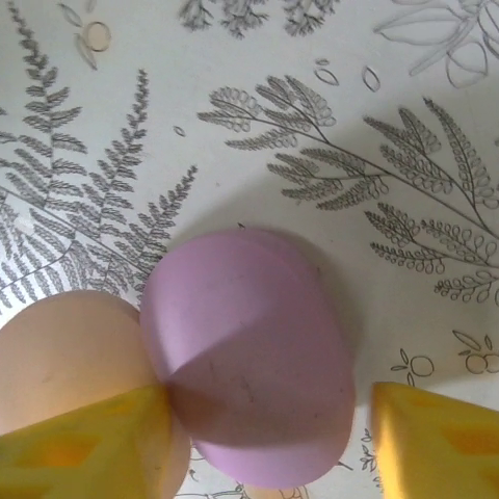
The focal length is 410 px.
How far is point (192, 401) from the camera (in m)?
0.09
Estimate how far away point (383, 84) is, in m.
0.09
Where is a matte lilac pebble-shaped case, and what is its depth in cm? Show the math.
Pixel: (245, 343)
Endpoints: (170, 393), (339, 325)
Apparent span = sqrt((339 - 170)^2 + (393 - 325)^2) = 182 px
Actual span: about 4.1 cm
Distance = focal length * actual span / apparent span = 410 * 4.1 / 182 = 9.2 cm
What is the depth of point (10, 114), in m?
0.12
